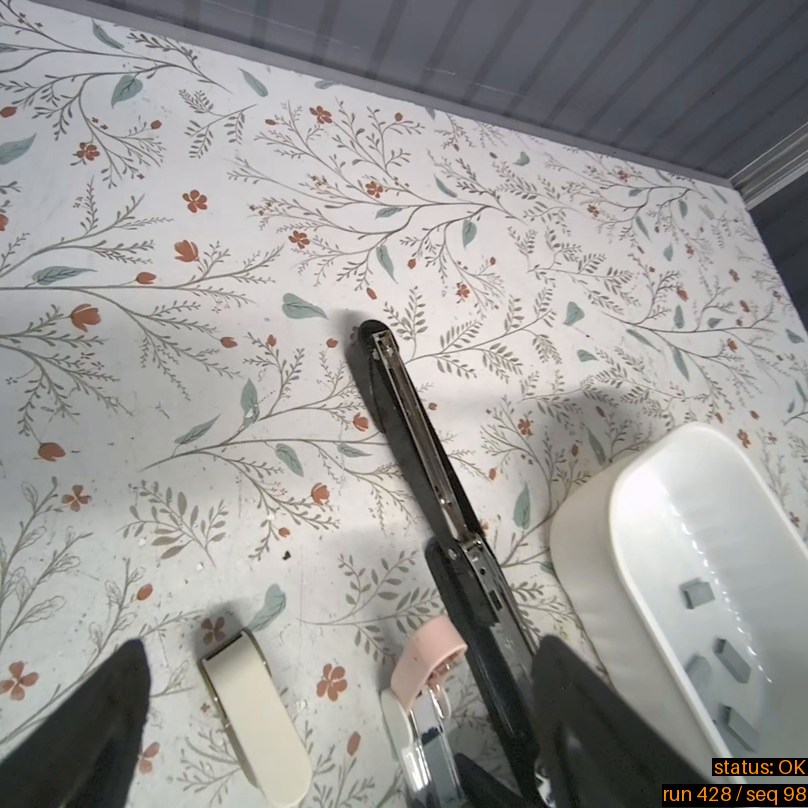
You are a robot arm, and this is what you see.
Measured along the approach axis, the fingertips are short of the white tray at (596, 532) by 14.6 cm.
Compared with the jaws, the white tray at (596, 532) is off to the right.
